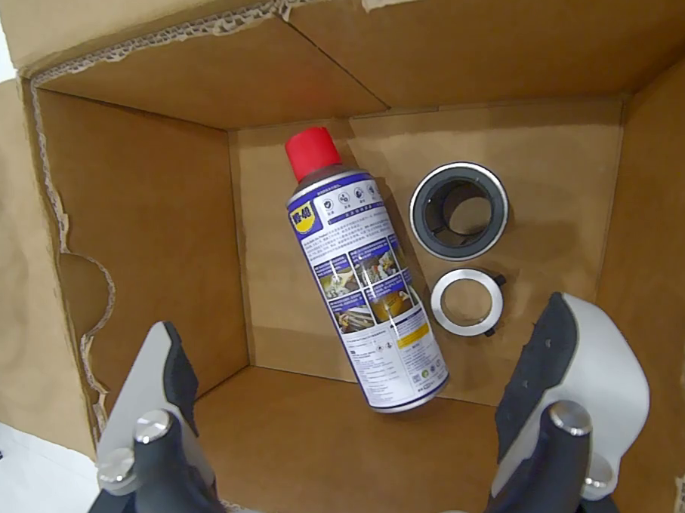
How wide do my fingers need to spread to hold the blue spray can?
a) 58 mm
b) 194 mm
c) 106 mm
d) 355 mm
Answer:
a
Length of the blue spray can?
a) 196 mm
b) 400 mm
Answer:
a
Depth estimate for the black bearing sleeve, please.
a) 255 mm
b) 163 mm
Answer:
a
